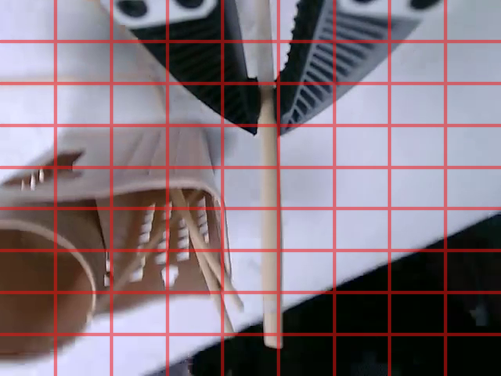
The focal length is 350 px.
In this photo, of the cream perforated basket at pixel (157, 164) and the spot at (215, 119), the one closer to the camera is the cream perforated basket at pixel (157, 164).
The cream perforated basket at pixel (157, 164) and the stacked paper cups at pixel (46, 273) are 10.4 cm apart.
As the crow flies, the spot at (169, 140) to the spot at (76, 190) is 10.4 cm.
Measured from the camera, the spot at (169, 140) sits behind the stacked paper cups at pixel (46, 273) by 4.9 cm.
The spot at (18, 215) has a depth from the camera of 17.4 cm.
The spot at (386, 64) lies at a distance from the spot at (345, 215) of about 16.1 cm.
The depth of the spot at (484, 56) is 35.4 cm.
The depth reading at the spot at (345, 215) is 39.7 cm.
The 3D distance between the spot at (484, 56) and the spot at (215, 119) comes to 27.6 cm.
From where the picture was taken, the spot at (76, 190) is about 19.5 cm away.
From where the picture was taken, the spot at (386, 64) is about 34.2 cm away.
